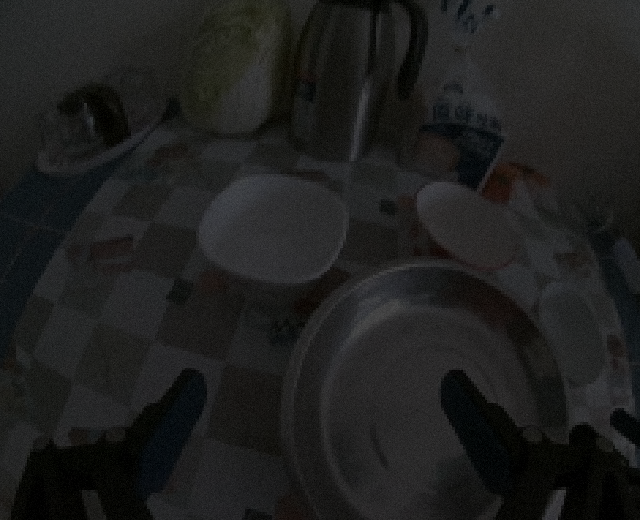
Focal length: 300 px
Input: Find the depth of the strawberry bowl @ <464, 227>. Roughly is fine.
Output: 31 cm
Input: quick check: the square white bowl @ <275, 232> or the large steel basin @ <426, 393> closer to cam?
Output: The large steel basin
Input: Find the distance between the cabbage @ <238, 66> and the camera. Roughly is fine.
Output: 30 cm
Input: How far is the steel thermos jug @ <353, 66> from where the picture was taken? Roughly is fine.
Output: 30 cm
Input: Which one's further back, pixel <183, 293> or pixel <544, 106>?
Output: Pixel <544, 106>
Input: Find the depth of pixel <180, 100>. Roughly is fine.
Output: 35 cm
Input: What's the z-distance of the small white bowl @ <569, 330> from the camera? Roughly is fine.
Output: 24 cm
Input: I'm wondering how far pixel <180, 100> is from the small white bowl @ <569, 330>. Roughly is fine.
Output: 57 cm
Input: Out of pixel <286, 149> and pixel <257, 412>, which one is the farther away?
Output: Pixel <286, 149>
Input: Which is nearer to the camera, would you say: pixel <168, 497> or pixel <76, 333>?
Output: Pixel <168, 497>
